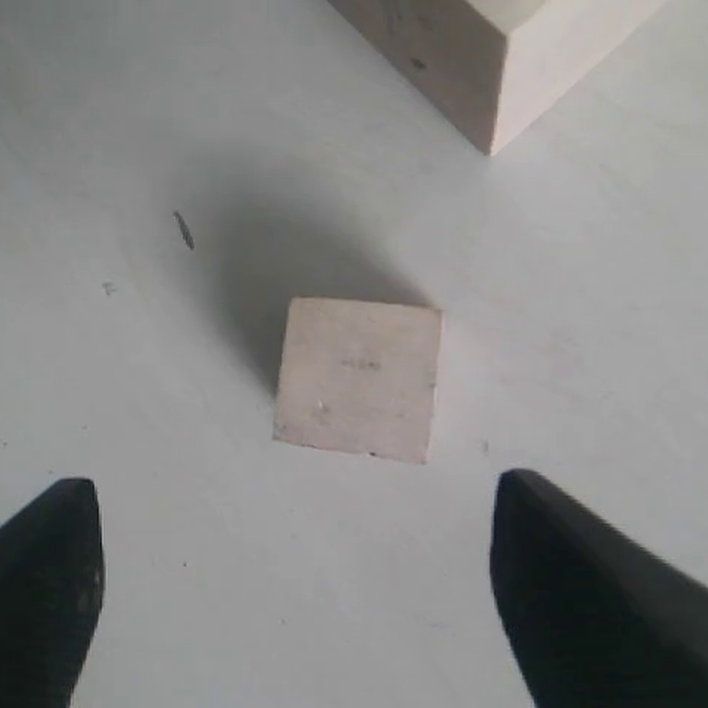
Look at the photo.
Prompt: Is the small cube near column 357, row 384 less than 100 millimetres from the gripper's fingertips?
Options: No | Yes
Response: Yes

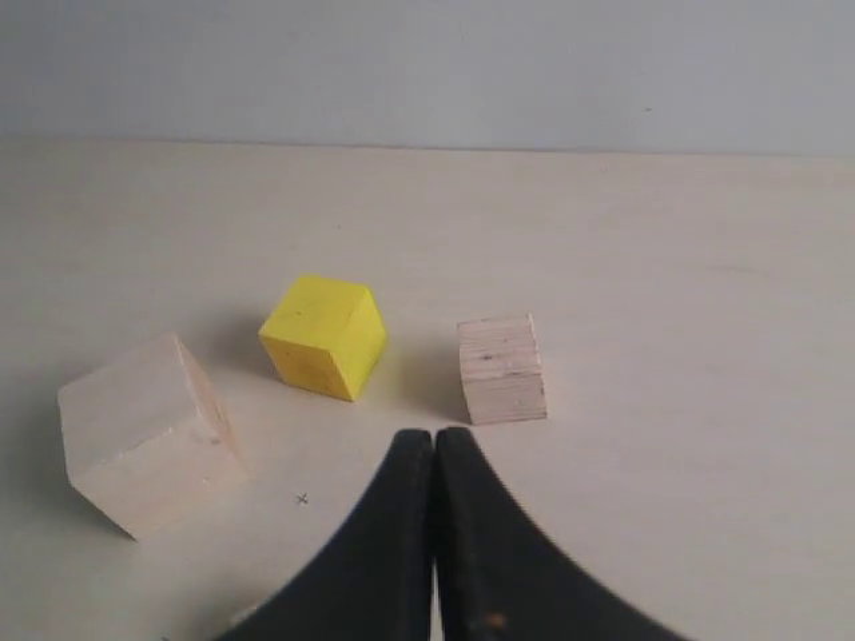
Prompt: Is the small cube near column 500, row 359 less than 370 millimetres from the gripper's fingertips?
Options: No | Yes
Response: Yes

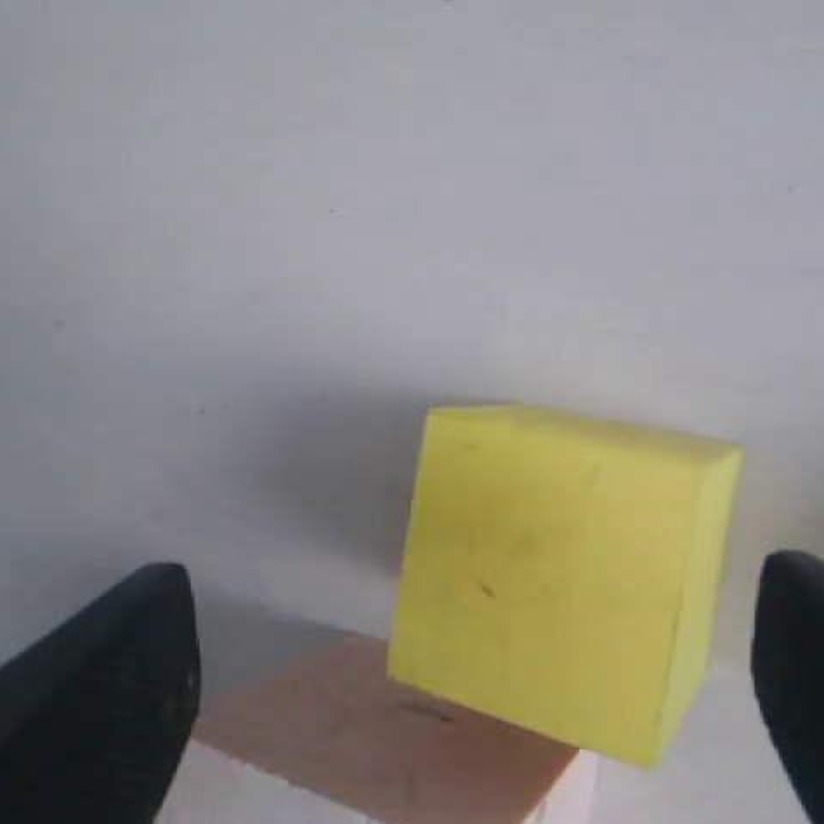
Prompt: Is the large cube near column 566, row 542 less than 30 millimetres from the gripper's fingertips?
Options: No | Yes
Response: No

